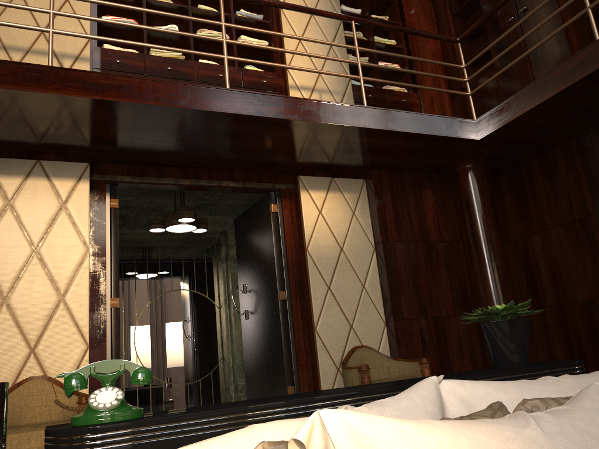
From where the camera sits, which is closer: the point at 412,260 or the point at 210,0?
the point at 412,260

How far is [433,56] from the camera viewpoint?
506 centimetres

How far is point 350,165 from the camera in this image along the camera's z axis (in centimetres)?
408

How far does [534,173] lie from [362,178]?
4.76 feet

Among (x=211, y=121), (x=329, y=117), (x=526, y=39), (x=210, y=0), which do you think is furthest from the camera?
(x=210, y=0)

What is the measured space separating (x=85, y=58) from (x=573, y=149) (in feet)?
12.1

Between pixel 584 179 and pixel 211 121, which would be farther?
pixel 584 179

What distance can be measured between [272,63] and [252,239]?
1.52 m

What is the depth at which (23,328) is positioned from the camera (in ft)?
9.74

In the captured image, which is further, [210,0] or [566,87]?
[210,0]

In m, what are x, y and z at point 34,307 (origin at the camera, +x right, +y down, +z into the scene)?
(-1.54, 0.48, 3.02)

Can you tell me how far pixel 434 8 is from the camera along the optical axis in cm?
525

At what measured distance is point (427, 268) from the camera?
4128 mm

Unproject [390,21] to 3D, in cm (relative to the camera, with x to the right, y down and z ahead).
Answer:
(89, -199, 509)

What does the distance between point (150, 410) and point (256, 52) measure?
3410 millimetres

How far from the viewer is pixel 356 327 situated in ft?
12.6

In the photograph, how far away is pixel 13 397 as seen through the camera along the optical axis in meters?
2.73

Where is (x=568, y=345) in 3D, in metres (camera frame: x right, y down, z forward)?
(2.09, 0.94, 4.03)

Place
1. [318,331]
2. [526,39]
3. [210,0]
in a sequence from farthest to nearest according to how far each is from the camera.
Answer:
1. [210,0]
2. [526,39]
3. [318,331]

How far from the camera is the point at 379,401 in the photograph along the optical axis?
1077 mm

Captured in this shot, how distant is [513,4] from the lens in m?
4.35

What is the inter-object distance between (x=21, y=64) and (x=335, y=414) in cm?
270

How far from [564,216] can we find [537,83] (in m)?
1.23
